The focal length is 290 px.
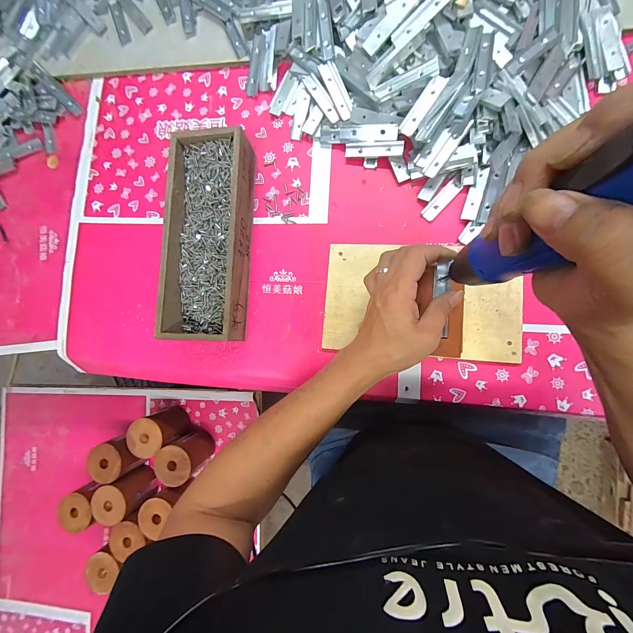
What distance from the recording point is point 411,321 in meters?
0.265

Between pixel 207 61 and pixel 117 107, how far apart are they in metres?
0.170

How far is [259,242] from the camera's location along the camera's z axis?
1.416 ft

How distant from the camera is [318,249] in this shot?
1.355ft

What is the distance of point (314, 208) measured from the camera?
42.2cm

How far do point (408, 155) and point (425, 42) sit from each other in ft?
0.410

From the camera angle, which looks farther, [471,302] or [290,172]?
[290,172]

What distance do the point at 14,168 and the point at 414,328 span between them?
2.325ft

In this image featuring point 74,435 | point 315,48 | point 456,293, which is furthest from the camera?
point 74,435

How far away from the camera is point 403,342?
26.6 cm

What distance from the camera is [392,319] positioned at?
26.4cm

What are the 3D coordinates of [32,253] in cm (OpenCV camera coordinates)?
(-47.5, -10.6, 48.9)

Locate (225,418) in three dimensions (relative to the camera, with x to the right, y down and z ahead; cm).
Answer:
(-21.2, 23.7, 68.0)

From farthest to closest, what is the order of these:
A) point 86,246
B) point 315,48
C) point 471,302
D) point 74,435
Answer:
1. point 74,435
2. point 86,246
3. point 315,48
4. point 471,302

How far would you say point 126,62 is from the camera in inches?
19.10

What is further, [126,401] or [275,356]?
[126,401]

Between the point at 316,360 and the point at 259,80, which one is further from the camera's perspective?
the point at 259,80

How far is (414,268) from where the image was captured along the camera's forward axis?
0.266 m

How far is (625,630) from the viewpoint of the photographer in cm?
13.4

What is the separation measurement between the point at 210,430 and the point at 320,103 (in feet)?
2.239

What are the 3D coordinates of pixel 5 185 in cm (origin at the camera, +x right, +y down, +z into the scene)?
(-53.5, -22.5, 50.2)

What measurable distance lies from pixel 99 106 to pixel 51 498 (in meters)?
0.971

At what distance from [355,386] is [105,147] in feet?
1.836
